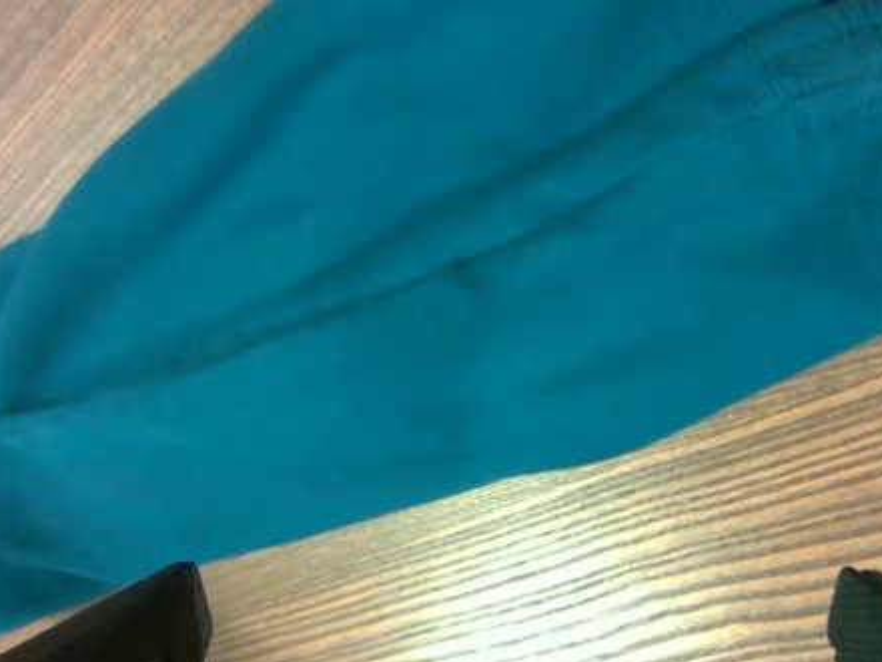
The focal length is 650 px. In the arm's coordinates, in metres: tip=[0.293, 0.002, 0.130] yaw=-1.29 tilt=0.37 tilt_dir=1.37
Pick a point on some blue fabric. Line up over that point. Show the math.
Blue fabric: pixel (488, 227)
Where the gripper would land: (668, 366)
Error right in the picture ≈ -0.066 m
Error up in the picture ≈ 0.044 m
Picture right, in the arm's axes = (cos(yaw), sin(yaw)) = (cos(-1.29), sin(-1.29)) = (0.277, -0.961)
Picture up, in the arm's axes = (-sin(yaw), cos(yaw)) = (0.961, 0.277)
Move = error right × picture right + error up × picture up = -0.066 × (0.277, -0.961) + 0.044 × (0.961, 0.277) = (0.024, 0.076) m
New position = tip + move = (0.293, 0.002) + (0.024, 0.076) = (0.317, 0.078) m
Length of the move = √(0.024² + 0.076²) = 0.080 m
Lined up to begin with (within 0.02 m)? 0.080 ≥ 0.02, so no
